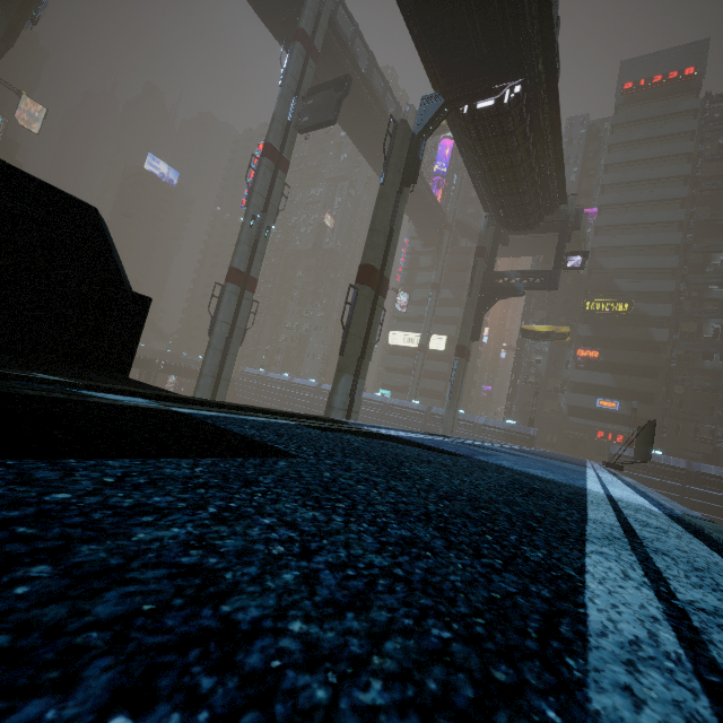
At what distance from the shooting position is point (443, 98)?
18.3 meters

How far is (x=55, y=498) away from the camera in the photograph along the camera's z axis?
859 millimetres

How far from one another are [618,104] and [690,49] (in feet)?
30.0

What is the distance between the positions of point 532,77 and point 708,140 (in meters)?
48.5

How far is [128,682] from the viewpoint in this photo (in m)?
0.43

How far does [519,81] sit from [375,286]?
11794 mm

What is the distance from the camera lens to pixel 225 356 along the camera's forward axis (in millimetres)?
23641

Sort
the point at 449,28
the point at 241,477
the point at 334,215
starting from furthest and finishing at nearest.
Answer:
the point at 334,215, the point at 449,28, the point at 241,477

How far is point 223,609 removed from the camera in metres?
0.60

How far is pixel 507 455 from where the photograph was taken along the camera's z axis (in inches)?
306

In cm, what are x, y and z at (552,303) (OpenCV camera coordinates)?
(2650, -805, 5003)

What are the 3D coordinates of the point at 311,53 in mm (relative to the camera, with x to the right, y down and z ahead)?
(-3674, -22500, 26422)

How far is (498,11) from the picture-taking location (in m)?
14.7

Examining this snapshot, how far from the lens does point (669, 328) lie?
4388 centimetres

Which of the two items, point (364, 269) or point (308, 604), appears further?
point (364, 269)

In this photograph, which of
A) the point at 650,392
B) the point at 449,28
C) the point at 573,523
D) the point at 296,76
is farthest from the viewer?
the point at 650,392

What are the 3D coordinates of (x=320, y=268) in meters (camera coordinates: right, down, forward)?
(-8.63, -19.50, 75.62)

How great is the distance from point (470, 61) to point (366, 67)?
22500mm

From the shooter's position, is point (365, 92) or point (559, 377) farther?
point (559, 377)

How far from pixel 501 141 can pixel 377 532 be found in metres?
23.5

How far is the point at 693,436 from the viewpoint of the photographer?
4069 cm

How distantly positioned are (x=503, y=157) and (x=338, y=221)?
5821cm

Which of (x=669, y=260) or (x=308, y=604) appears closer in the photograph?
(x=308, y=604)
